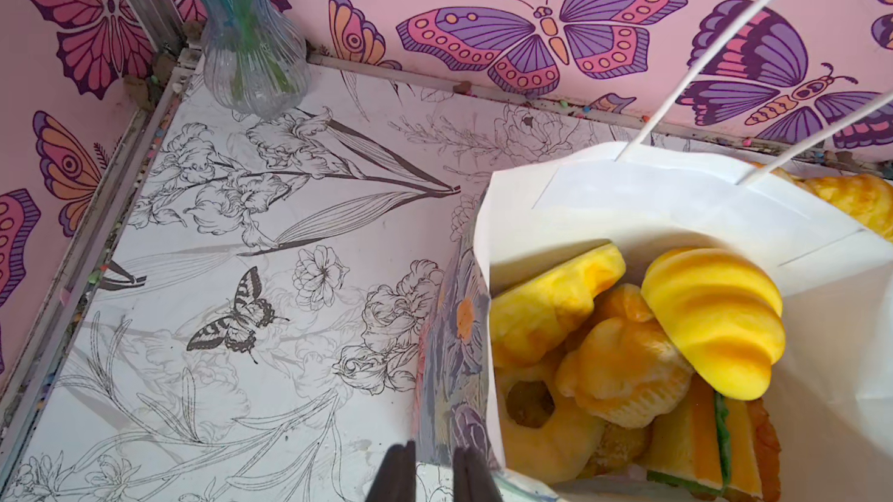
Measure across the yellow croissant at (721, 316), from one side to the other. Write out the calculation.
True size ≈ 5.7 cm
Edge pixels: (680, 351), (768, 277)
Size in pixels = sqrt((768 - 680)^2 + (351 - 277)^2) = 115 px
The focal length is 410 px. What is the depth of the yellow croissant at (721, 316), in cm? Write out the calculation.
Depth = focal length * true size / size in pixels = 410 * 5.7 / 115 = 20.3 cm
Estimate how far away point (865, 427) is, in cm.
18.6
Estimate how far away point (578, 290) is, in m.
0.244
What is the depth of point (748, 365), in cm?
19.2
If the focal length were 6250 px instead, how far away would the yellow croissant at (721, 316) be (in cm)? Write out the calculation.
Depth = focal length * true size / size in pixels = 6250 * 5.7 / 115 = 309.8 cm
